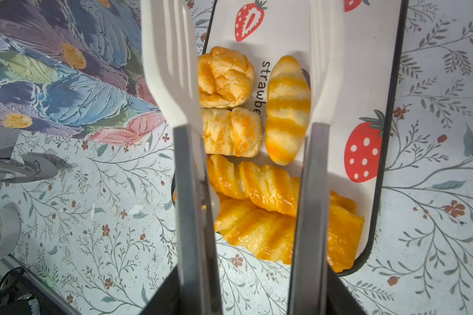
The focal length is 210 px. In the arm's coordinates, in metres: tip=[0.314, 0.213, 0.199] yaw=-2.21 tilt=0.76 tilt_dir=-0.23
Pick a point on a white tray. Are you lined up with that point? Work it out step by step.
White tray: at (279, 37)
Where the gripper would land, going straight down: (251, 259)
Offset right in the picture ≈ -0.019 m (measured parallel to the ground, though from here the point appears right of the landing spot)
Offset up in the picture ≈ 0.232 m
Picture right, in the arm's axes = (cos(yaw), sin(yaw)) = (cos(-2.21), sin(-2.21)) = (-0.597, -0.803)
Picture up, in the arm's axes = (-sin(yaw), cos(yaw)) = (0.803, -0.597)
Move = offset right × picture right + offset up × picture up = -0.019 × (-0.597, -0.803) + 0.232 × (0.803, -0.597) = (0.198, -0.123) m
Goal = tip + move = (0.314, 0.213) + (0.198, -0.123) = (0.512, 0.090) m
Length of the move = √(0.198² + (-0.123)²) = 0.233 m
Lined up (within 0.02 m)? 0.233 ≥ 0.02, so no
